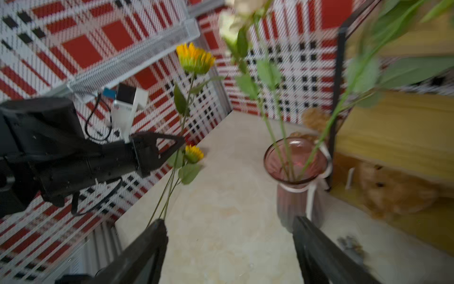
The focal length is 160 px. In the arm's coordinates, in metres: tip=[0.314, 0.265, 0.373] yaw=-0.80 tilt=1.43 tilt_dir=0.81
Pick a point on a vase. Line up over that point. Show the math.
Vase: at (300, 193)
Spot straight below the gripper: below the image
Gap right in the image ≈ 0.077 m
Gap up in the image ≈ 0.137 m
Image right, in the arm's axes = (cos(yaw), sin(yaw)) = (cos(-0.80), sin(-0.80)) = (0.697, -0.717)
Image up, in the arm's axes = (-sin(yaw), cos(yaw)) = (0.717, 0.697)
Move = gap right × image right + gap up × image up = 0.077 × (0.697, -0.717) + 0.137 × (0.717, 0.697) = (0.152, 0.040) m
Target = tip + move = (0.314, 0.265) + (0.152, 0.040) = (0.466, 0.305) m
Length of the move = √(0.152² + 0.040²) = 0.157 m
Already lined up (within 0.02 m)? 0.157 ≥ 0.02, so no
